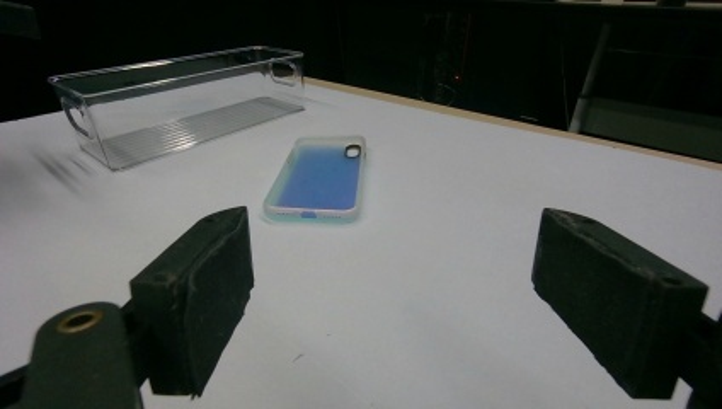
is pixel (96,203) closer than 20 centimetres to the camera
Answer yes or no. no
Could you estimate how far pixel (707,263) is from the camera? 23.3 centimetres
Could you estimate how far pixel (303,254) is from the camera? 24.5 centimetres
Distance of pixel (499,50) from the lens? 158.6 centimetres
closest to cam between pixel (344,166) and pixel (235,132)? pixel (344,166)
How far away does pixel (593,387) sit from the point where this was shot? 16.4 centimetres
